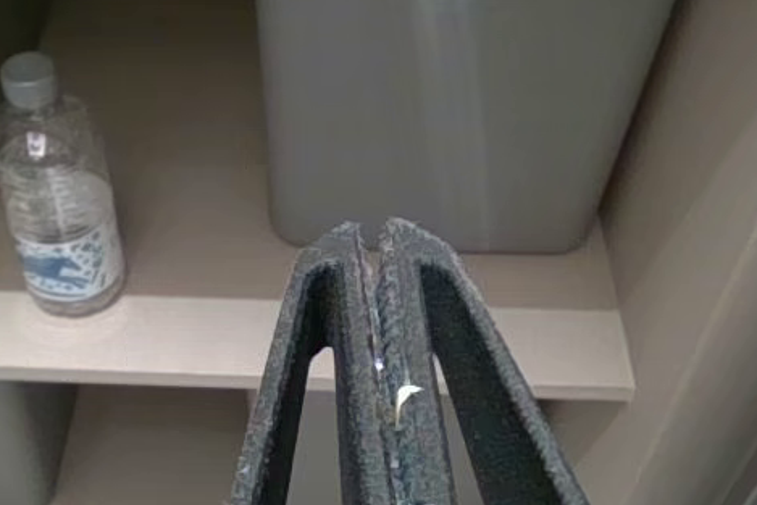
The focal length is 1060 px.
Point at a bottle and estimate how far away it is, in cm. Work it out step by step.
Pixel: (42, 141)
Endpoints: (3, 199), (107, 168)
Apparent size = √((107 - 3)² + (199 - 168)²) = 109 px
Real size ≈ 6.7 cm
Distance from the camera = focal length × real size / apparent size = 1060 × 6.7 / 109 = 65.2 cm
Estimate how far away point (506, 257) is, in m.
0.781
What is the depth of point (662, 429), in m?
0.656
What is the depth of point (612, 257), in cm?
76.5
